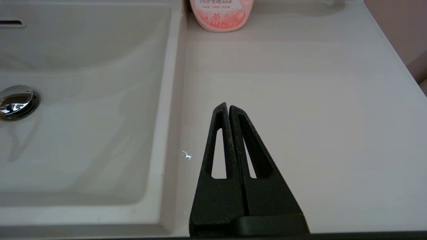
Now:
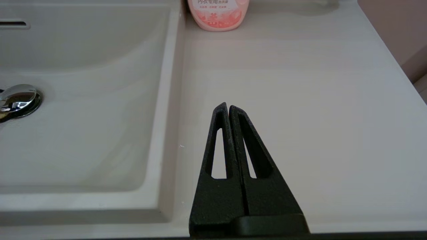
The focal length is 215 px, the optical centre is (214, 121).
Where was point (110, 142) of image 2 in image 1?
[109, 147]
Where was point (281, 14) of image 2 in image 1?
[286, 14]
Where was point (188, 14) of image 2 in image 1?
[190, 14]
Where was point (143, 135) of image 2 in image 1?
[144, 140]
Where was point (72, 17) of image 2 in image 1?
[70, 16]
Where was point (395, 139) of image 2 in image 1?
[405, 147]
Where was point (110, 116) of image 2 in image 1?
[109, 120]
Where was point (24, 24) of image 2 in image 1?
[20, 23]
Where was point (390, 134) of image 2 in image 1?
[399, 142]
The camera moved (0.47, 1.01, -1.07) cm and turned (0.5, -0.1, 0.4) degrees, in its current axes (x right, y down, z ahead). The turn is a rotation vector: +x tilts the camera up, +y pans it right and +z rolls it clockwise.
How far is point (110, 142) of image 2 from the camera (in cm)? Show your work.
In image 1: (109, 147)
Lens distortion: small
With the camera's turn undone = (109, 147) rotated by (-0.5, 0.1, -0.4) degrees = (110, 150)
Shift in y = 150 - 142 = 8 px, too small to triangulate
Estimated depth ≈ 33.0 cm
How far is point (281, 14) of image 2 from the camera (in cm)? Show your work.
In image 1: (286, 14)
Lens distortion: small
With the camera's turn undone = (286, 14) rotated by (-0.5, 0.1, -0.4) degrees = (285, 16)
Shift in x = 285 - 281 = 4 px, too small to triangulate
Estimated depth ≈ 43.4 cm
